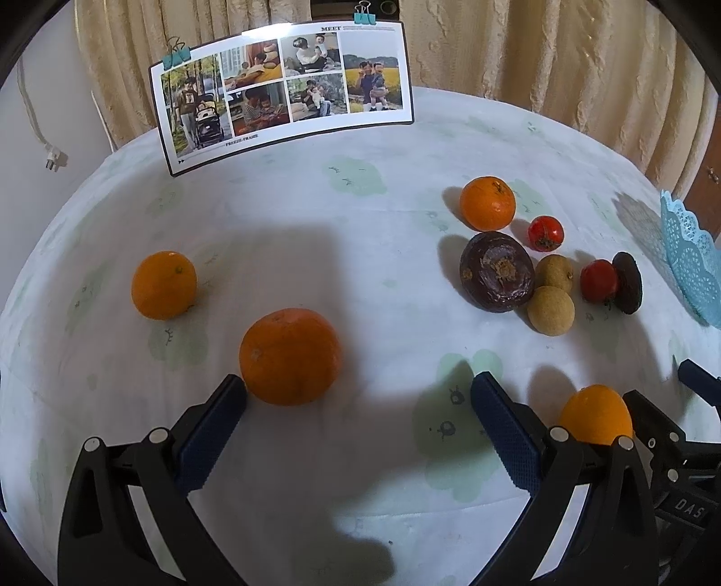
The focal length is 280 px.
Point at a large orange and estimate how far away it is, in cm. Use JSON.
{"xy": [289, 356], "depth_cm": 8.9}
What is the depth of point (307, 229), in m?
0.17
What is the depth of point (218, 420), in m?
0.08
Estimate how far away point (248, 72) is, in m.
0.20
